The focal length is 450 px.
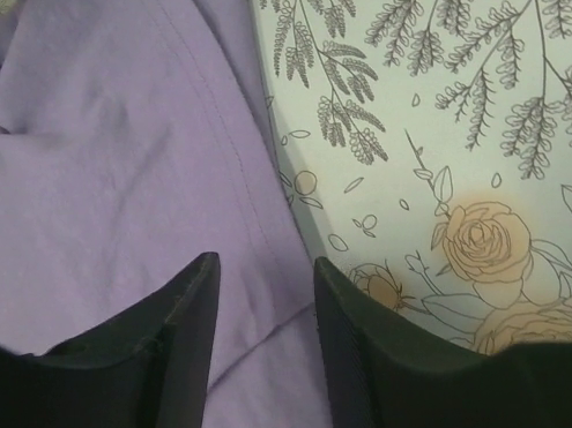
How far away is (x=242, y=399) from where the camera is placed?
0.182 meters

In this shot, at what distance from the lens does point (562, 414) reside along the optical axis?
31 mm

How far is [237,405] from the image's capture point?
0.182 meters

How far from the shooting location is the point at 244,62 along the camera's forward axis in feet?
0.595

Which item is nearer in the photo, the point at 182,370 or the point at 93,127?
the point at 182,370

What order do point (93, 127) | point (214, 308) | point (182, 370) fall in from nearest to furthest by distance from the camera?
point (182, 370)
point (214, 308)
point (93, 127)

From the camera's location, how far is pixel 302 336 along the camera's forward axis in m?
0.172

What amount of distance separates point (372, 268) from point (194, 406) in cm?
8.1

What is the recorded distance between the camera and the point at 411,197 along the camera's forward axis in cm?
15.7

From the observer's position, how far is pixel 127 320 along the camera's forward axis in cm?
8.8

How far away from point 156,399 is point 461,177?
0.120 m

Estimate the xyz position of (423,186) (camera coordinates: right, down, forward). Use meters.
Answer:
(0.047, -0.009, 0.156)

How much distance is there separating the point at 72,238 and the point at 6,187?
6.7cm

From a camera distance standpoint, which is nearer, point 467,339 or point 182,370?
point 182,370

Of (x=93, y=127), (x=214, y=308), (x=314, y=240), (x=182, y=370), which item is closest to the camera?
(x=182, y=370)

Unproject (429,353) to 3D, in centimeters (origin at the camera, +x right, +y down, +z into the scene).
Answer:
(2.3, 2.2, 7.2)

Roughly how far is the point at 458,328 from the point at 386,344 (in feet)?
0.281

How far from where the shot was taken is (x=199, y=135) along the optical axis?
18.9cm

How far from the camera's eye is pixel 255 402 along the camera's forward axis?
0.179m

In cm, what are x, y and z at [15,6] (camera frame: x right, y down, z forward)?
(-12.9, -9.9, 20.8)

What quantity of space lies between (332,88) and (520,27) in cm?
6.3

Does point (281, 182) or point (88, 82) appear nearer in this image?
point (281, 182)

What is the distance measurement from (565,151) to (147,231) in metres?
0.161
